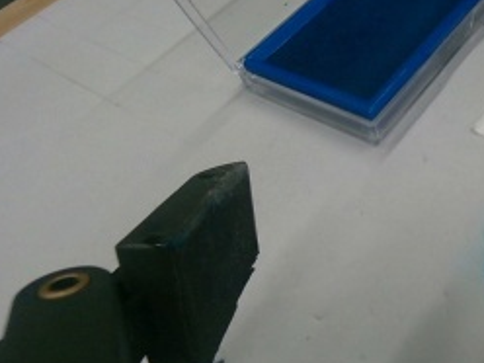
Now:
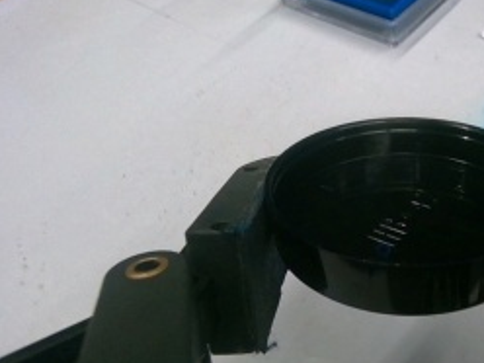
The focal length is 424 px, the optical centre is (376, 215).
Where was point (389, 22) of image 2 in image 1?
[368, 122]
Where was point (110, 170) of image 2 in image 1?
hidden
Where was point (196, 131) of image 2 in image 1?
hidden
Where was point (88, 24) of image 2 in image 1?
[28, 114]
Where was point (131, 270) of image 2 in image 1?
on the gripper
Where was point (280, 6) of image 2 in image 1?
[243, 92]
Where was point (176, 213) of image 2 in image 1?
out of view
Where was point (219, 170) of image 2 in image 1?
hidden
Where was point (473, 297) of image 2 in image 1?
on the gripper
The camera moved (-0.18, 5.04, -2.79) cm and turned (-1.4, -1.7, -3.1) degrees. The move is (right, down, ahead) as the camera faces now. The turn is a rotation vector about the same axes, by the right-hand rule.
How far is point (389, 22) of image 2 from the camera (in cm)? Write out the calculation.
Same point in image 1: (368, 122)
Lens distortion: small
Without the rotation = (368, 122) rotated by (1.4, 1.7, 3.1) degrees = (386, 111)
Parallax in y = 111 - 22 = 89 px
Pixels from centre = 111 - 215 = -104 px
Depth = (focal length * move down - pixels from centre * move ahead) / parallax = (424 * 5.04 - (-104) * (-2.79)) / 89 = (2136.96 - 290.16) / 89 = 1846.8 / 89 = 20.8 cm
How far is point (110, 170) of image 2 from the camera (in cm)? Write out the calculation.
Same point in image 1: hidden, so can't triangulate
Depth by eye ~ 19.7 cm
